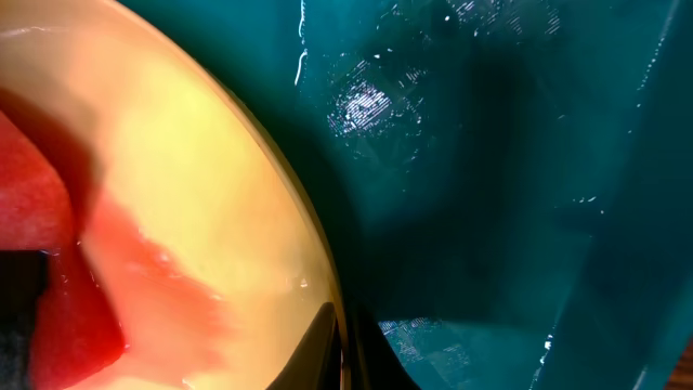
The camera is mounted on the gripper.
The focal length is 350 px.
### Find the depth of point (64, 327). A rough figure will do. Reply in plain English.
The distance between the lens and point (64, 327) is 4in.

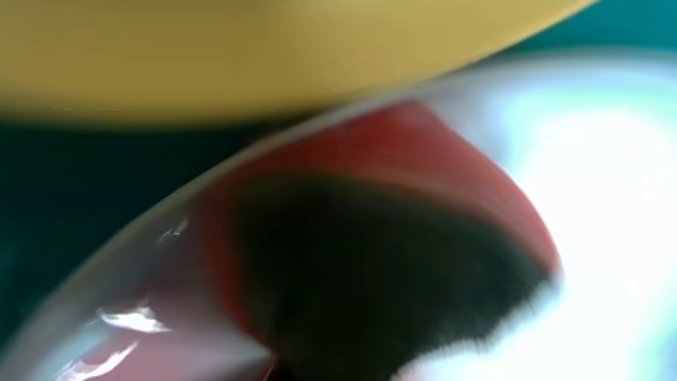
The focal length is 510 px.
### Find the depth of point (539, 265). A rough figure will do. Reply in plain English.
The distance between the lens and point (539, 265) is 4in.

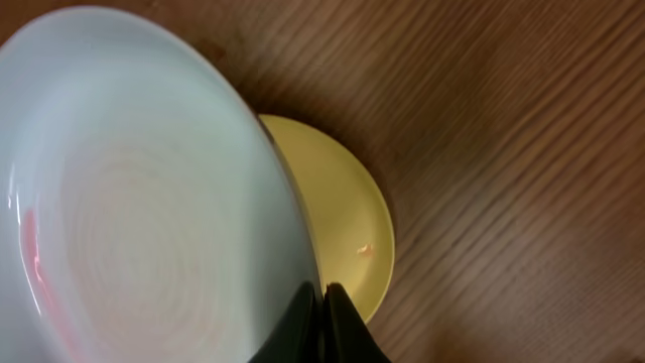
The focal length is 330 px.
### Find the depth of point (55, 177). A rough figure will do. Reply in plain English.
The distance between the lens and point (55, 177) is 5in.

